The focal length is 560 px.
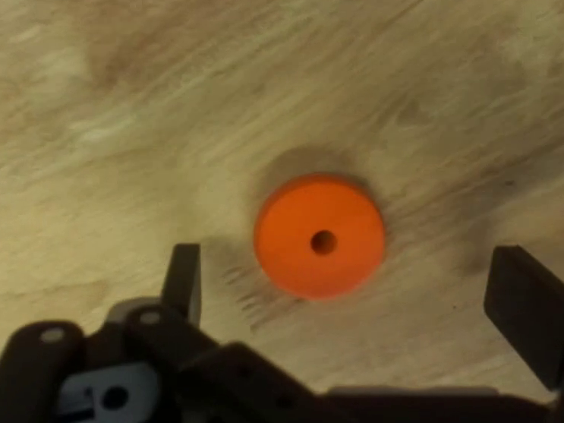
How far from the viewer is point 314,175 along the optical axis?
16.2 cm

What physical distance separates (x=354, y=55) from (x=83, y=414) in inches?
4.38

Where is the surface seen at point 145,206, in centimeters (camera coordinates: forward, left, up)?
(16.3, 4.1, 0.1)

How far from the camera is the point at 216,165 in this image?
161 mm

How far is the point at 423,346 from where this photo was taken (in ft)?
0.595

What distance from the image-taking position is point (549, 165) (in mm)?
166

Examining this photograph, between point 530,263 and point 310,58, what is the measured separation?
3.09 inches

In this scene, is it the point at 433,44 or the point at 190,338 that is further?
the point at 433,44

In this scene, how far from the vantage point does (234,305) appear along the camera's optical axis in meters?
0.174

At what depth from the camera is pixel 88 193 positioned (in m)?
0.161

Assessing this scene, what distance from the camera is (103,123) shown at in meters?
0.155

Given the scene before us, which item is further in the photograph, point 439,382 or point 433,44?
point 439,382

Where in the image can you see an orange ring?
[294,235]

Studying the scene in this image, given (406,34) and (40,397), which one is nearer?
(40,397)

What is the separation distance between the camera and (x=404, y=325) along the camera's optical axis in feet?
0.587

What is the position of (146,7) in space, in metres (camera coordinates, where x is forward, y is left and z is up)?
(0.146, 0.037, 0.055)

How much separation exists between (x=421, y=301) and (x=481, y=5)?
0.087 meters

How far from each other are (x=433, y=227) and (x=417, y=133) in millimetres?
29
